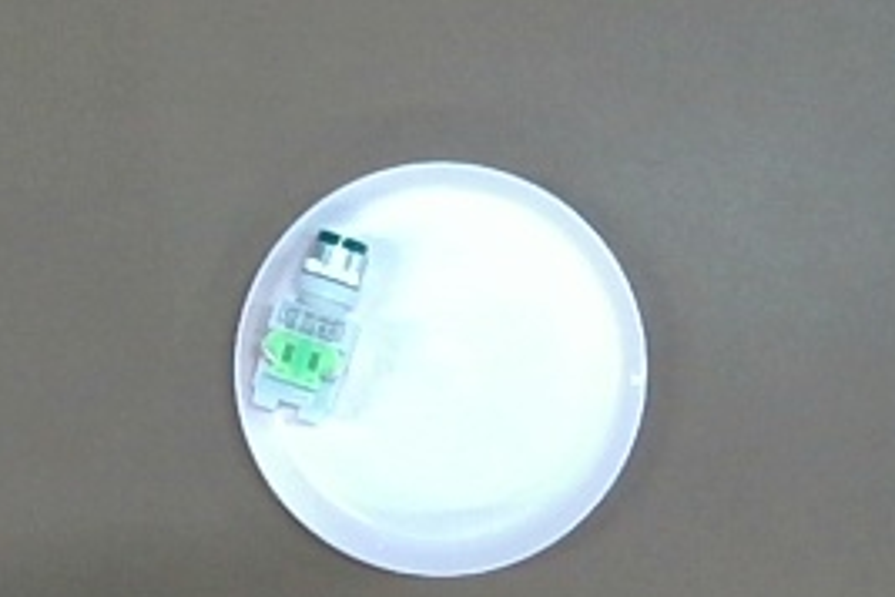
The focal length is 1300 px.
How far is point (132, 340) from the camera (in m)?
0.598
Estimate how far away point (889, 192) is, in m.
0.583
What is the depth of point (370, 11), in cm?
58.2
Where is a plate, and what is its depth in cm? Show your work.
Pixel: (477, 430)
Opposite edges: (295, 223), (584, 513)
Size in pixels = sqrt((584 - 295)^2 + (513 - 223)^2) = 409 px
Actual size ≈ 18.3 cm
Depth = focal length * actual size / size in pixels = 1300 * 18.3 / 409 = 58.2 cm
